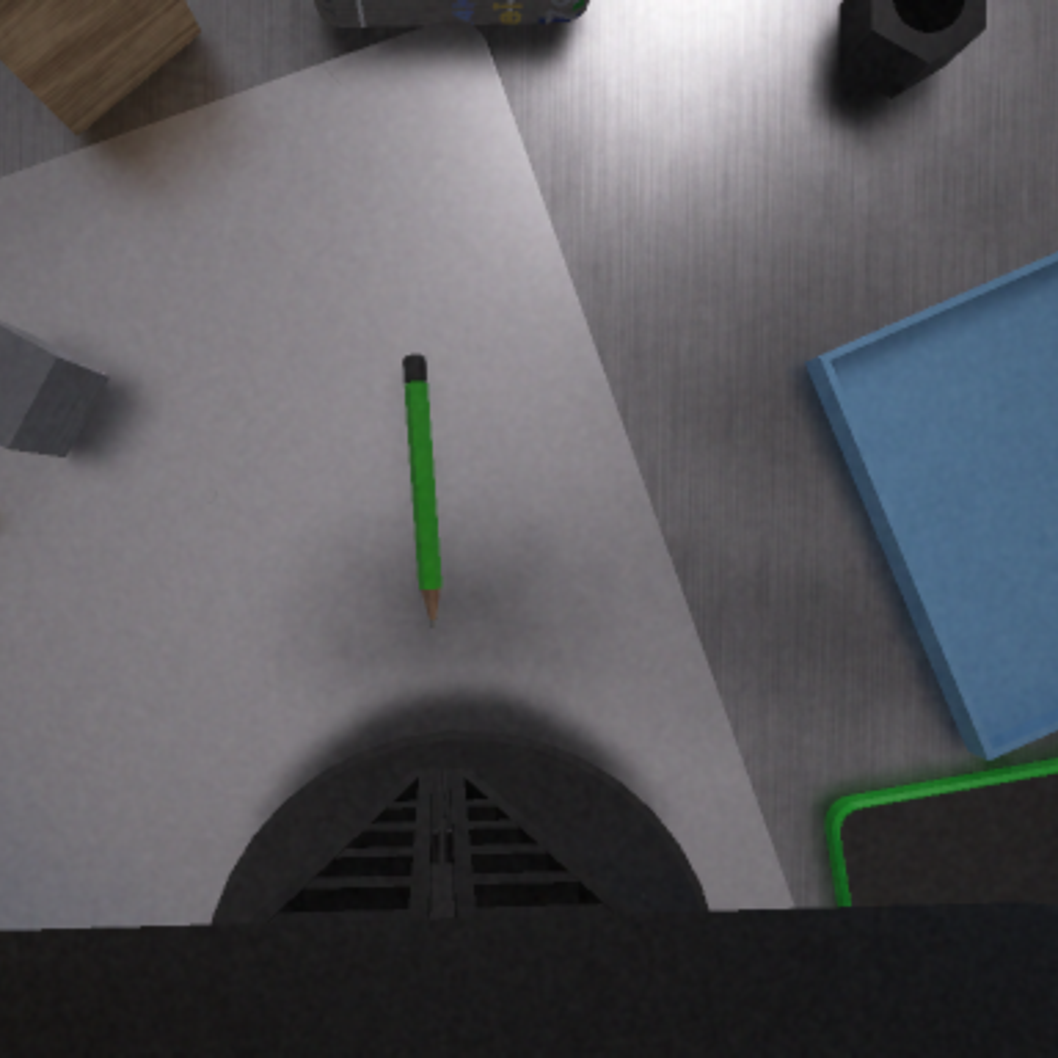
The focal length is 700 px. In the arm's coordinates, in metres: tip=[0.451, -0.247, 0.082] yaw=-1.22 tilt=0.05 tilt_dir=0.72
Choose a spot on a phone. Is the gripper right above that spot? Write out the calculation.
Phone: at (1020, 838)
Going straight down, the gripper lands at: (445, 685)
Error right in the picture ≈ 0.207 m
Error up in the picture ≈ -0.056 m
Picture right, in the arm's axes = (cos(yaw), sin(yaw)) = (cos(-1.22), sin(-1.22)) = (0.344, -0.939)
Picture up, in the arm's axes = (-sin(yaw), cos(yaw)) = (0.939, 0.344)
Move = error right × picture right + error up × picture up = 0.207 × (0.344, -0.939) + (-0.056) × (0.939, 0.344) = (0.019, -0.214) m
Goal = tip + move = (0.451, -0.247) + (0.019, -0.214) = (0.470, -0.461) m
Length of the move = √(0.019² + (-0.214)²) = 0.215 m
Lined up (within 0.02 m)? 0.215 ≥ 0.02, so no
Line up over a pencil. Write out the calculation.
Pencil: at (422, 480)
Going straight down, the gripper lands at: (445, 685)
Error right in the picture ≈ -0.008 m
Error up in the picture ≈ 0.074 m
Picture right, in the arm's axes = (cos(yaw), sin(yaw)) = (cos(-1.22), sin(-1.22)) = (0.344, -0.939)
Picture up, in the arm's axes = (-sin(yaw), cos(yaw)) = (0.939, 0.344)
Move = error right × picture right + error up × picture up = -0.008 × (0.344, -0.939) + 0.074 × (0.939, 0.344) = (0.067, 0.033) m
Goal = tip + move = (0.451, -0.247) + (0.067, 0.033) = (0.518, -0.214) m
Length of the move = √(0.067² + 0.033²) = 0.075 m
Already lined up (within 0.02 m)? 0.075 ≥ 0.02, so no
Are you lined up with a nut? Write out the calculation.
Nut: at (896, 48)
Going straight down, the gripper lands at: (445, 685)
Error right in the picture ≈ 0.153 m
Error up in the picture ≈ 0.219 m
Picture right, in the arm's axes = (cos(yaw), sin(yaw)) = (cos(-1.22), sin(-1.22)) = (0.344, -0.939)
Picture up, in the arm's axes = (-sin(yaw), cos(yaw)) = (0.939, 0.344)
Move = error right × picture right + error up × picture up = 0.153 × (0.344, -0.939) + 0.219 × (0.939, 0.344) = (0.258, -0.068) m
Goal = tip + move = (0.451, -0.247) + (0.258, -0.068) = (0.709, -0.315) m
Length of the move = √(0.258² + (-0.068)²) = 0.267 m
Lined up (within 0.02 m)? 0.267 ≥ 0.02, so no
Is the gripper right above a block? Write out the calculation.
Block: at (9, 387)
Going straight down, the gripper lands at: (445, 685)
Error right in the picture ≈ -0.134 m
Error up in the picture ≈ 0.103 m
Picture right, in the arm's axes = (cos(yaw), sin(yaw)) = (cos(-1.22), sin(-1.22)) = (0.344, -0.939)
Picture up, in the arm's axes = (-sin(yaw), cos(yaw)) = (0.939, 0.344)
Move = error right × picture right + error up × picture up = -0.134 × (0.344, -0.939) + 0.103 × (0.939, 0.344) = (0.051, 0.161) m
Goal = tip + move = (0.451, -0.247) + (0.051, 0.161) = (0.502, -0.086) m
Length of the move = √(0.051² + 0.161²) = 0.169 m
Lined up (within 0.02 m)? 0.169 ≥ 0.02, so no
